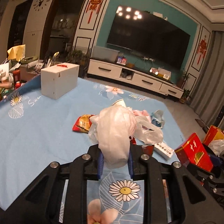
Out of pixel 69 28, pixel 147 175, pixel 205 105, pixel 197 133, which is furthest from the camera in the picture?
pixel 69 28

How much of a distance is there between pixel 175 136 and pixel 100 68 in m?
1.731

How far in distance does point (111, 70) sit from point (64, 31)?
3113mm

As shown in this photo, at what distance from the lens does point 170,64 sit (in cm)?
185.2

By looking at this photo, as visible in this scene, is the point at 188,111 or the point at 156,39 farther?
the point at 188,111

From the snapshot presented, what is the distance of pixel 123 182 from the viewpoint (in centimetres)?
20.3

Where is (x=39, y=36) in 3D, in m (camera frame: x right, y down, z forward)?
(-1.812, -1.825, 1.621)

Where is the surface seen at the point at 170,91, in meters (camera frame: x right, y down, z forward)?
(1.214, -0.430, 1.950)

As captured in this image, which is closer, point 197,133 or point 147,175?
point 147,175

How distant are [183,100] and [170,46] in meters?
1.327

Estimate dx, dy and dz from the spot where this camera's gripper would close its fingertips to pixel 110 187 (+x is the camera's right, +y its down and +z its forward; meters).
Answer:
(-0.008, 0.131, 0.058)

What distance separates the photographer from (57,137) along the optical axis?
26.0 cm

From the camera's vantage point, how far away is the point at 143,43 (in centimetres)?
169.6

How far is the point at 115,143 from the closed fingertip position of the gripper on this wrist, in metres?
0.046

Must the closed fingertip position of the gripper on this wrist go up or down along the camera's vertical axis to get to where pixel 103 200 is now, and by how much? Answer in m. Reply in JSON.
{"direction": "down", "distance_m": 0.147}

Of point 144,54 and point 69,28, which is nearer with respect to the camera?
point 144,54

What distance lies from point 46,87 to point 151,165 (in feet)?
1.494

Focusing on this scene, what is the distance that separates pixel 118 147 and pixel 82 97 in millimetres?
416

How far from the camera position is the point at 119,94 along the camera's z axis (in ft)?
1.911

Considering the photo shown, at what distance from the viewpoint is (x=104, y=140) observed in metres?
0.087

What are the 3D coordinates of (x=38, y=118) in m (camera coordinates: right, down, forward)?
(-0.246, 0.021, 0.291)

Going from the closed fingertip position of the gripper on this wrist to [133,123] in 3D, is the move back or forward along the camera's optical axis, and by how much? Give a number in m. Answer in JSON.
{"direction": "back", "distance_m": 0.023}

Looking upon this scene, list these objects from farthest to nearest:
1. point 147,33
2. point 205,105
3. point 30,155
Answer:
point 205,105 > point 147,33 > point 30,155

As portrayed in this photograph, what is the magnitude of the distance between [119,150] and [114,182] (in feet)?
0.560

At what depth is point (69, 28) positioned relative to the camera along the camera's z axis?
2795 mm

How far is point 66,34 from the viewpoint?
2.910 m

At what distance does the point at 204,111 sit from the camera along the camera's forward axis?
175.6cm
